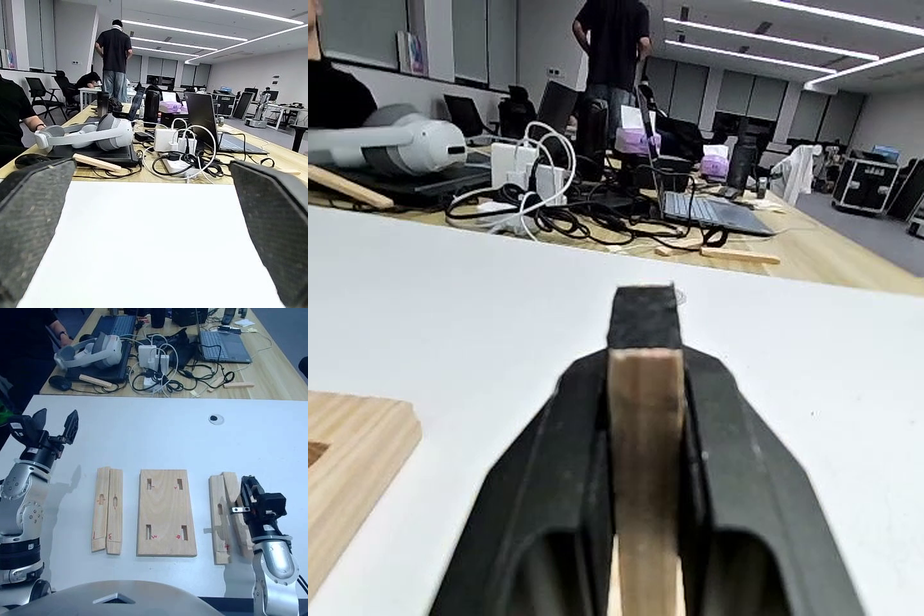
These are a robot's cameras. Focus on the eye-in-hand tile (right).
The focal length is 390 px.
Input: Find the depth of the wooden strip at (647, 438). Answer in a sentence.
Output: The wooden strip at (647, 438) sits about 6.6cm away.
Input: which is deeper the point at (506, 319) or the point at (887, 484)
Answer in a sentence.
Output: That would be the point at (506, 319).
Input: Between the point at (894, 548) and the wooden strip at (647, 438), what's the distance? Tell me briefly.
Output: Somewhere around 19.4cm.
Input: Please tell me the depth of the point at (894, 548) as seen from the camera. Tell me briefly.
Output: Close to 17.4cm.
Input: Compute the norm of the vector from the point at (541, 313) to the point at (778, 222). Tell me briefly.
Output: 70.6cm or so.
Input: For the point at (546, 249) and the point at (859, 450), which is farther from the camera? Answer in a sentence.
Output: That would be the point at (546, 249).
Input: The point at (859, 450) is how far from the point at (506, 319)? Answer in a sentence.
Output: I'd say 27.0cm.
